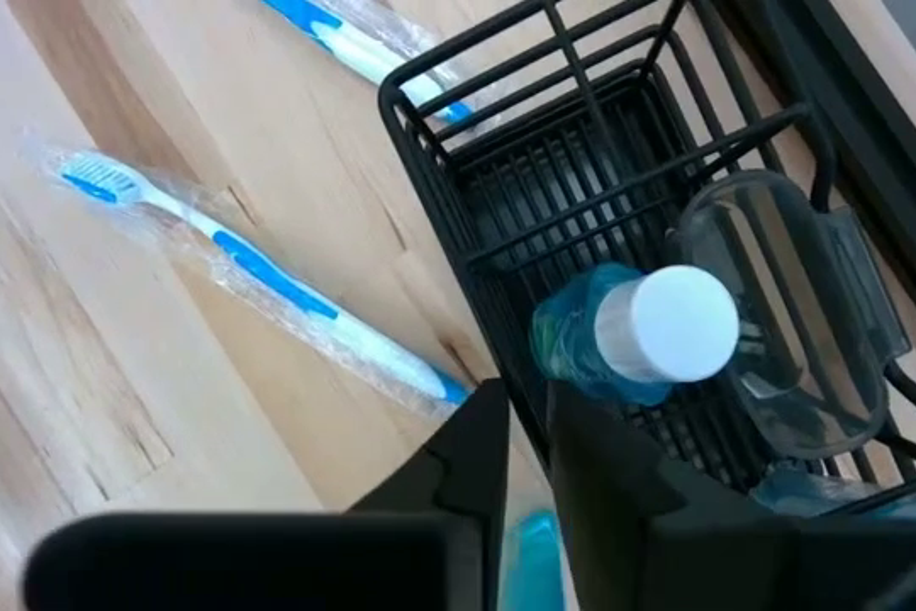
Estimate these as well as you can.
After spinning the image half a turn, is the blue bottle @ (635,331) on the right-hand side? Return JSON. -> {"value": "no"}
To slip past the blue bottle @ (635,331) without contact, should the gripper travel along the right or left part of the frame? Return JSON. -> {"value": "left"}
